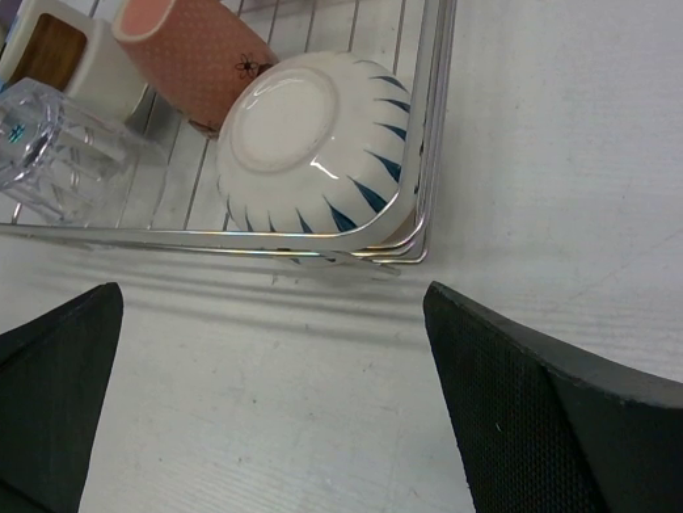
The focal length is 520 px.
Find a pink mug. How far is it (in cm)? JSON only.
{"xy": [194, 51], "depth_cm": 25.9}
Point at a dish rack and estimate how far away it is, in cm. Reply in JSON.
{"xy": [384, 5], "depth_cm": 33.4}
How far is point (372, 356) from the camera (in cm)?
25.6
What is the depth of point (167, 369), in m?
0.314
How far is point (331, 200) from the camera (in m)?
0.218
